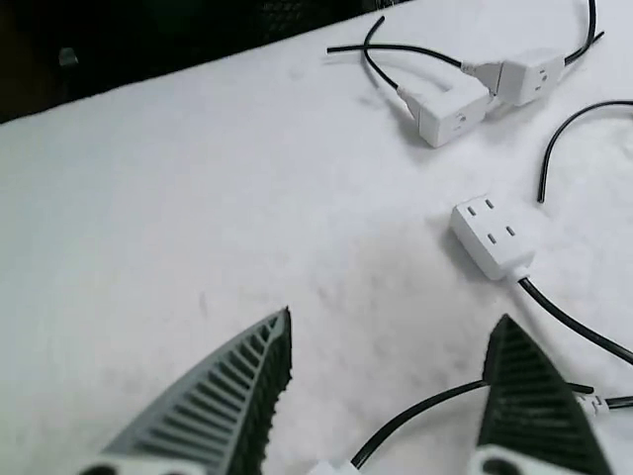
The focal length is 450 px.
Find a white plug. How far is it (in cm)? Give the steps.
Pixel: (493, 239)
Opposite edges: (466, 201), (520, 278)
Span in pixels = sqrt((520 - 466)^2 + (278 - 201)^2) = 94 px
Actual span ≈ 4.9 cm
Depth = focal length * actual span / span in pixels = 450 * 4.9 / 94 = 23.5 cm
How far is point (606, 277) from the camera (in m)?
0.23
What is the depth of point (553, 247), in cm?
24.1
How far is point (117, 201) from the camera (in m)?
0.29
